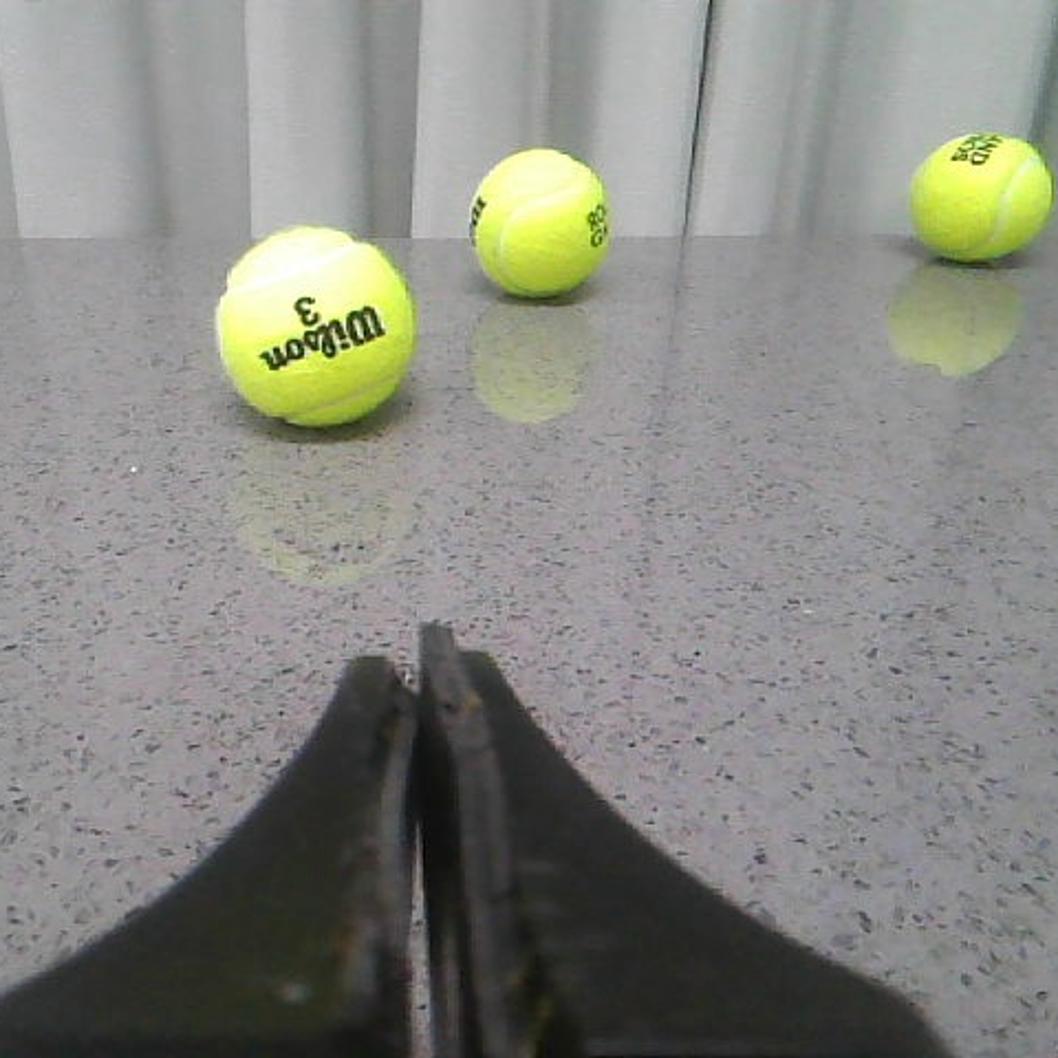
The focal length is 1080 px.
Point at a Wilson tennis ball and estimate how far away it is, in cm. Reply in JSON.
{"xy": [981, 188], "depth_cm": 55.9}
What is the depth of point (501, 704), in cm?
10.5
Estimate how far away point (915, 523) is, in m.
0.32
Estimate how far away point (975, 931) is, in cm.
18.8
